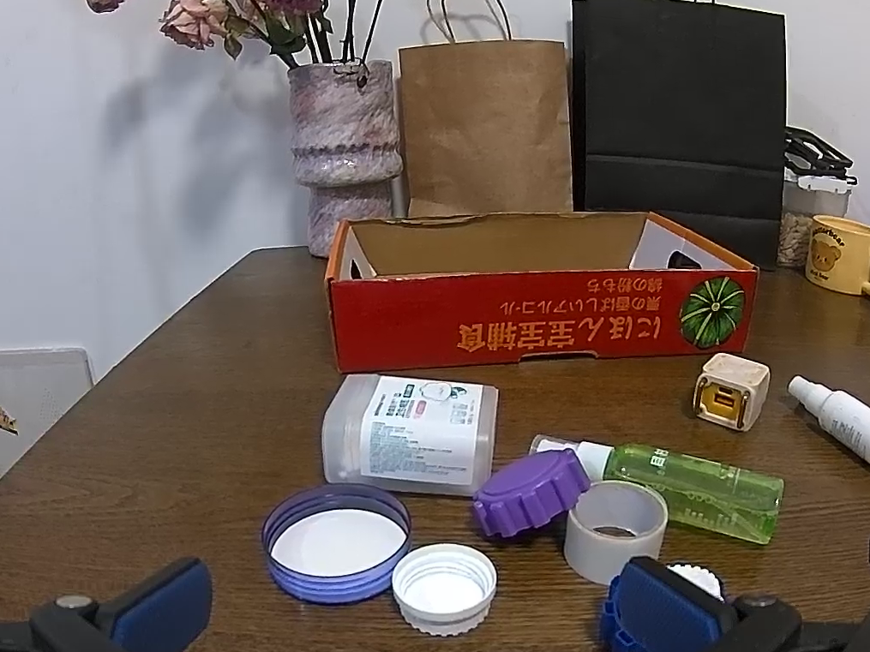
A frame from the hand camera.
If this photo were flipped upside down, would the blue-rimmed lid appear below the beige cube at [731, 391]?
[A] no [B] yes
A
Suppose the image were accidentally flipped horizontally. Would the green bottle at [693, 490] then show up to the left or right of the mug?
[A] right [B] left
A
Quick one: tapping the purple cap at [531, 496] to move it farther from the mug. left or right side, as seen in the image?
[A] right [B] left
A
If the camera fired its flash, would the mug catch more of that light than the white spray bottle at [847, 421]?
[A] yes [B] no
B
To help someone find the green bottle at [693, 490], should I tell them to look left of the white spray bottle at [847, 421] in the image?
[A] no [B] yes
B
